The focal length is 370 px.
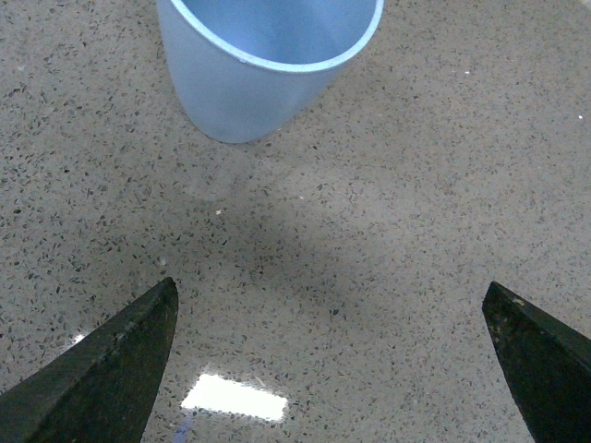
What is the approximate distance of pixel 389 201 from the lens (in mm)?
238

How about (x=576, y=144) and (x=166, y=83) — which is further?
(x=576, y=144)

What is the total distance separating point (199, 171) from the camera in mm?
200

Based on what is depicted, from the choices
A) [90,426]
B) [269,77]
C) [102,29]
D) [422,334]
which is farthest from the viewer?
[422,334]

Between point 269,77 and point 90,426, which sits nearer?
point 90,426

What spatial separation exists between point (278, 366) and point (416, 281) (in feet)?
0.34

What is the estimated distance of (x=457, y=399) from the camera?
9.14 inches

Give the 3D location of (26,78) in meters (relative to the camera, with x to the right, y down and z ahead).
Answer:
(-0.131, -0.072, 0.178)

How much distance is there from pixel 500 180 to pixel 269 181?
0.18 meters

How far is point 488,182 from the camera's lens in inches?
10.61

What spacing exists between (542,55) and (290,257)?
288 mm

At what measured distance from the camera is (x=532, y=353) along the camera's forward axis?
3.27 inches

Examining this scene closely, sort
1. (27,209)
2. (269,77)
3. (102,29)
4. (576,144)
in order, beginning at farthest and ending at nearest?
(576,144) > (102,29) > (27,209) > (269,77)

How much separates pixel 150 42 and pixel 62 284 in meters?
0.14

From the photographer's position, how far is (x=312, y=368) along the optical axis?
20.5 centimetres

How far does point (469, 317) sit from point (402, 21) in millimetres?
214

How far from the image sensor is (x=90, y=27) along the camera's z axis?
0.628 feet

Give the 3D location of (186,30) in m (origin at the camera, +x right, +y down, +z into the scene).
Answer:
(-0.032, -0.058, 0.109)

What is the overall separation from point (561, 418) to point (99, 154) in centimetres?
20.3

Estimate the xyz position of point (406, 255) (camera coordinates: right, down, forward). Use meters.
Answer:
(0.072, 0.018, 0.236)

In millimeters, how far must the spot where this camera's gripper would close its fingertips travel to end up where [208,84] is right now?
87

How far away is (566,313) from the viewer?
0.28 metres

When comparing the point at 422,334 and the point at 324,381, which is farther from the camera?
the point at 422,334

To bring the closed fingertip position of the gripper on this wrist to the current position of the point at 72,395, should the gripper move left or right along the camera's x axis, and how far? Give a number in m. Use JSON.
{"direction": "left", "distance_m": 0.047}

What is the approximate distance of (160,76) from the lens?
0.657 ft

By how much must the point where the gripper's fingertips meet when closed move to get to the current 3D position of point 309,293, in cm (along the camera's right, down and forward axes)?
(-0.2, 1.9, 11.0)

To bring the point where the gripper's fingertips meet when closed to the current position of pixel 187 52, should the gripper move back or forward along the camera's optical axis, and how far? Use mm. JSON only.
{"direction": "forward", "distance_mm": 19}
